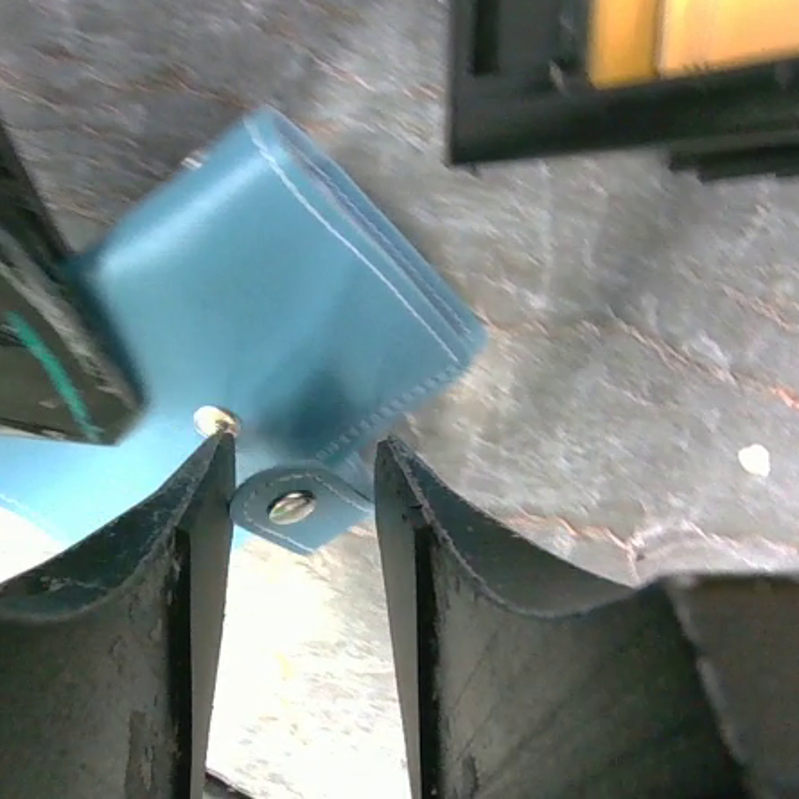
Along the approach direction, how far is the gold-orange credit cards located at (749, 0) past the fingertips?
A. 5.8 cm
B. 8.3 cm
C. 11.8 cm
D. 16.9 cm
A
